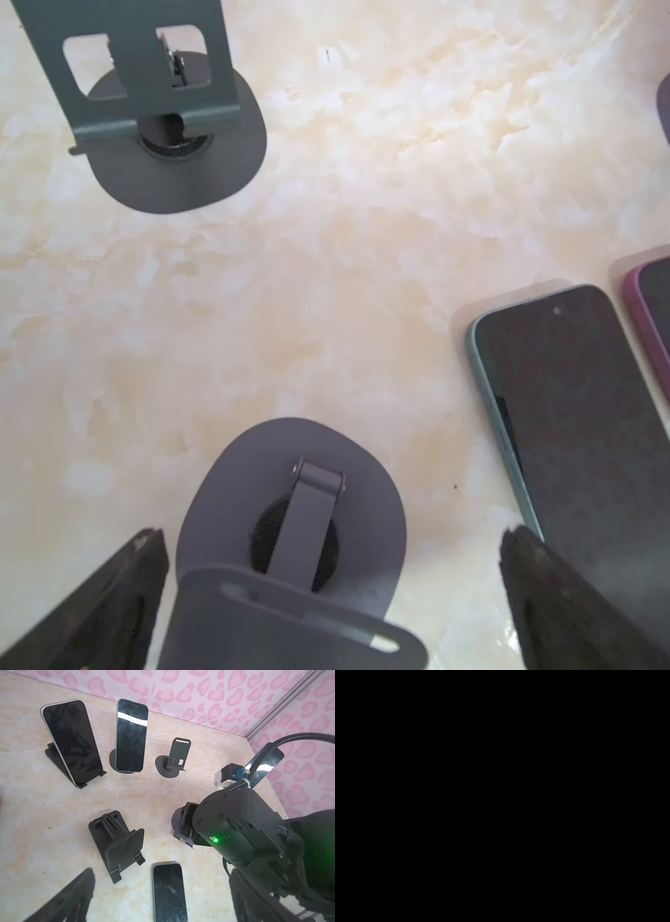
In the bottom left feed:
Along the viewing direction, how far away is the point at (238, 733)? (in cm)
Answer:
Somewhere near 81.6cm.
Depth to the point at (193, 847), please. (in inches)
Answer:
Depth: 14.9in.
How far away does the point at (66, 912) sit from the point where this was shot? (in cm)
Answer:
The depth is 6.4cm.
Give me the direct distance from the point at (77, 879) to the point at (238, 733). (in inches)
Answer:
37.1in
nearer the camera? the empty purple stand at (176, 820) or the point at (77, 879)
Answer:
The point at (77, 879) is nearer.
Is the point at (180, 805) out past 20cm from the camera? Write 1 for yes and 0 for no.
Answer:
1
